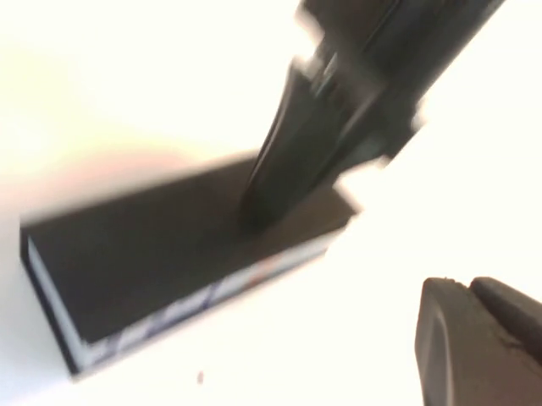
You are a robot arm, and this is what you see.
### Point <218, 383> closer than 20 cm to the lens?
No

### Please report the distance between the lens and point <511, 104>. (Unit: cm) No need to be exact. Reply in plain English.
That's 50 cm.

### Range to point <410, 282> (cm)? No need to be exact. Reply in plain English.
34 cm from the camera.

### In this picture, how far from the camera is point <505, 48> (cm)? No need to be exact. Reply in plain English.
56 cm or so.

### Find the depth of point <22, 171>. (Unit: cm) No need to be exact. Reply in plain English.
Around 30 cm.

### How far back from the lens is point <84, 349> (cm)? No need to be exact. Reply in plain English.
Around 22 cm.

